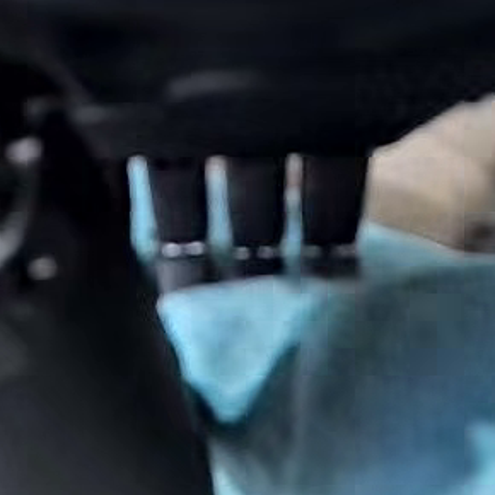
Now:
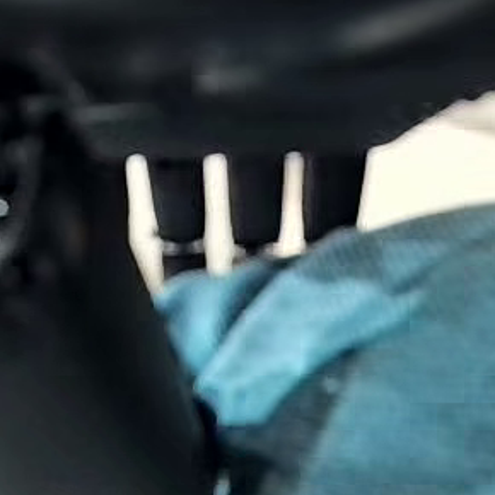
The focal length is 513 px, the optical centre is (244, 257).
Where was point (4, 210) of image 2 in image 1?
moved
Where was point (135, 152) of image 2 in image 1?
on the gripper
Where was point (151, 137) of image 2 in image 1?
on the gripper
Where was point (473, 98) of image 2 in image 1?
on the gripper
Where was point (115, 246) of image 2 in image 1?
on the gripper
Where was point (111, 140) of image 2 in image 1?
on the gripper
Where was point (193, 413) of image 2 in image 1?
on the gripper
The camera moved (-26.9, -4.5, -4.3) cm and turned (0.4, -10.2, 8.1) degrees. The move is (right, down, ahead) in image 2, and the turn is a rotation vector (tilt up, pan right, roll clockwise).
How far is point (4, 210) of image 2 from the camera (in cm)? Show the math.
Same point in image 1: it moved, so can't triangulate
Depth ≈ 5.7 cm
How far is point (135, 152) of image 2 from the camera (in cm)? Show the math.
Same point in image 1: it moves with the camera, so can't triangulate
Depth ≈ 6.3 cm
